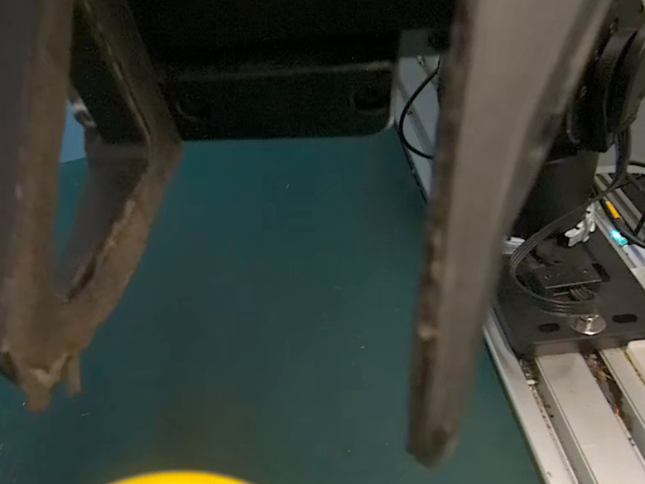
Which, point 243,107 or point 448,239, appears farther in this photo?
point 243,107

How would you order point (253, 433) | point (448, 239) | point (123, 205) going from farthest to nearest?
point (253, 433) → point (123, 205) → point (448, 239)

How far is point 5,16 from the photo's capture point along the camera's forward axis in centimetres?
8.8

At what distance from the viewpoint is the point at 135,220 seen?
0.122 meters

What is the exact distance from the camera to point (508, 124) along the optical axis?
3.15 inches

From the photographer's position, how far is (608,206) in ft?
1.359

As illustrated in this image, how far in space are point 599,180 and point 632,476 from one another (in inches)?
8.12

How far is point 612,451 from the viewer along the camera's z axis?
0.295 m

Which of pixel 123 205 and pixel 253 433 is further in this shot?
pixel 253 433

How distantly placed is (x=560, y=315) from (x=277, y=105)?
25.8cm

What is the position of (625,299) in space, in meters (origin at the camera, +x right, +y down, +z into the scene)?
(0.154, 0.031, 0.351)

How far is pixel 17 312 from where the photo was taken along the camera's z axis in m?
0.082

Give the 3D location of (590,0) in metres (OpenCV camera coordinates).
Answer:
(0.030, -0.026, 0.080)

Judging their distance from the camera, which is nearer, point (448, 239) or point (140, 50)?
point (448, 239)

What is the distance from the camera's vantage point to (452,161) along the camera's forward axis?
0.082 metres

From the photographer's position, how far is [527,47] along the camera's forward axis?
0.080 meters

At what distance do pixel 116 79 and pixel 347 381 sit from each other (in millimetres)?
245

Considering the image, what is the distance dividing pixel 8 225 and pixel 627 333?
0.327 meters

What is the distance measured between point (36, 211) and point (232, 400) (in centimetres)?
25.2

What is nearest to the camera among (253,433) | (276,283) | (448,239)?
(448,239)

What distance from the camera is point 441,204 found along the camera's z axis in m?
0.082

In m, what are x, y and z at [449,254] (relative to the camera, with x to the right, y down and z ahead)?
(0.015, 0.002, 0.081)

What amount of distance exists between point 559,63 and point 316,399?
0.262 metres
